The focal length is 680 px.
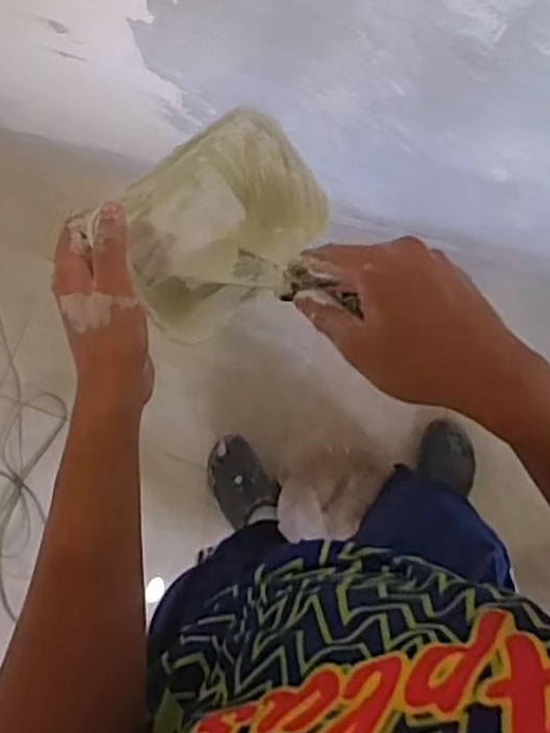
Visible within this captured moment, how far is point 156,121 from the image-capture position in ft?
3.512

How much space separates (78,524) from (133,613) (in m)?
0.065

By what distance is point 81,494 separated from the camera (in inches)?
17.98

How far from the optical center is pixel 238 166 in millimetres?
550

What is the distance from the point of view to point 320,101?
89.1 centimetres

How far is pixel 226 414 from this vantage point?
4.907ft

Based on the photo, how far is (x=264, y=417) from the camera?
1.508 metres

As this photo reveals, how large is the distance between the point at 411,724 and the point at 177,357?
1193 mm

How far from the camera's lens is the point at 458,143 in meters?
0.945

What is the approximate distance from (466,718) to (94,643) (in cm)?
23.0

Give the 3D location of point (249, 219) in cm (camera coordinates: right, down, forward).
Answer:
(-2.3, -13.3, 57.2)

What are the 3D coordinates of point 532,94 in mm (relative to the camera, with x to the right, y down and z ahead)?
(304, -329, 775)

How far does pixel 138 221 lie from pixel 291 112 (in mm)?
524

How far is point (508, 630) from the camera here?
38.2cm

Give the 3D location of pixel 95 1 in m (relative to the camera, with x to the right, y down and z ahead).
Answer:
(-0.227, -0.462, 0.751)

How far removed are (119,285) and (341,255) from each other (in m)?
0.144

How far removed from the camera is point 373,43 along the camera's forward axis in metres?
0.721
